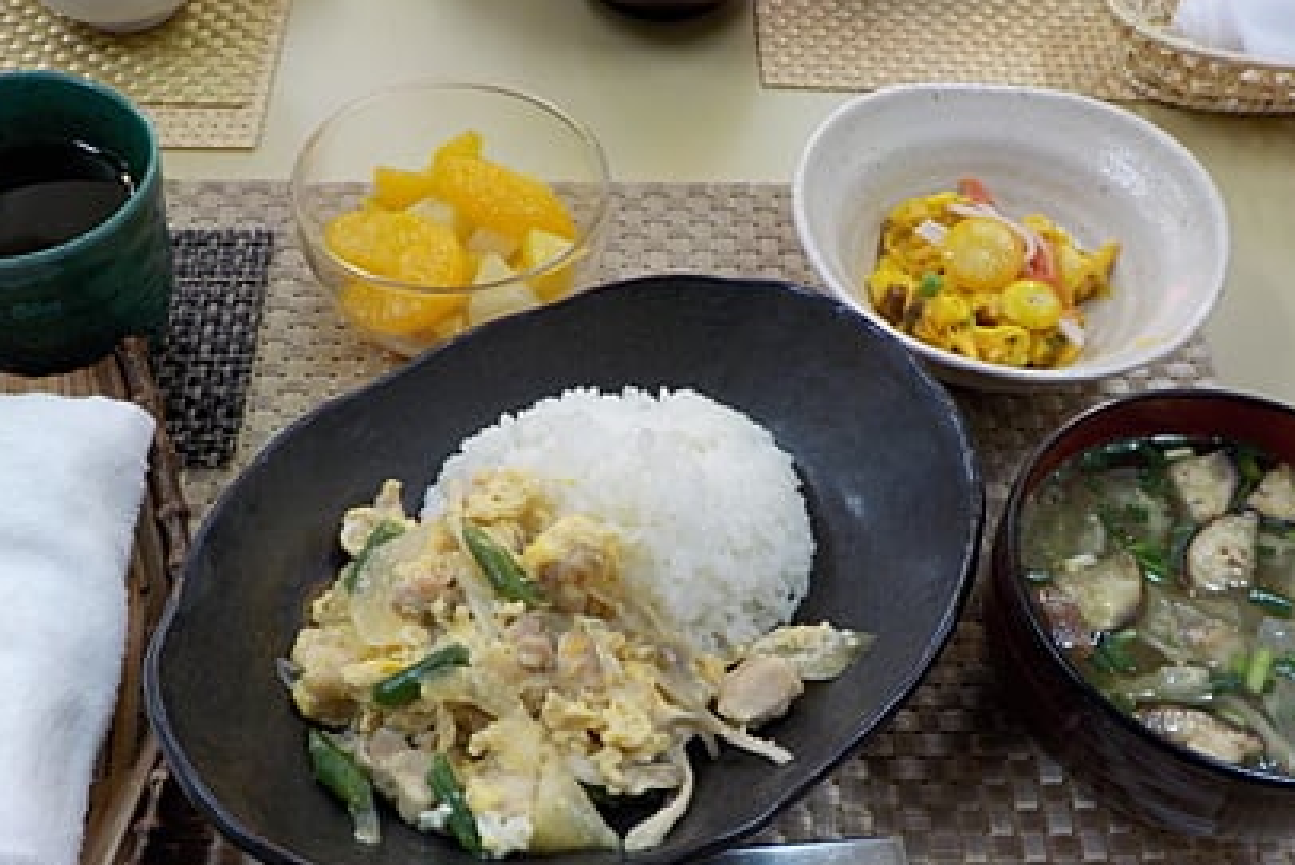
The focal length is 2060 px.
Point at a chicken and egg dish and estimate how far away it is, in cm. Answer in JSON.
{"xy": [521, 675], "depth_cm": 46.7}
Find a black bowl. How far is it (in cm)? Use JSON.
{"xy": [457, 391], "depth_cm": 53.2}
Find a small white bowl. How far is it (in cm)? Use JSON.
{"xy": [1025, 180], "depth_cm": 60.6}
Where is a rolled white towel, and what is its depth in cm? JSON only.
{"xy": [11, 662], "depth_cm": 45.5}
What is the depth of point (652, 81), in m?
0.679
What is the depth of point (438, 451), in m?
0.527
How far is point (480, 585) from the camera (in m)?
0.481
